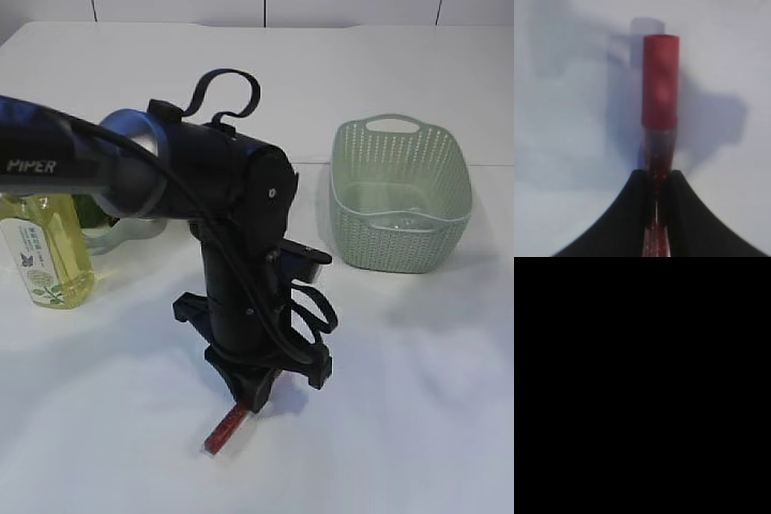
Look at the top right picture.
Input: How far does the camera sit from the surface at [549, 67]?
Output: 10.6 centimetres
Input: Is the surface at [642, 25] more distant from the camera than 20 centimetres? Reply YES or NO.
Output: NO
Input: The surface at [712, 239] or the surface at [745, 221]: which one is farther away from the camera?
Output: the surface at [745, 221]
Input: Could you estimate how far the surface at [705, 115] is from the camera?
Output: 12.0 centimetres
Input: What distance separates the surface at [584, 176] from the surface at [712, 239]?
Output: 7.8 centimetres
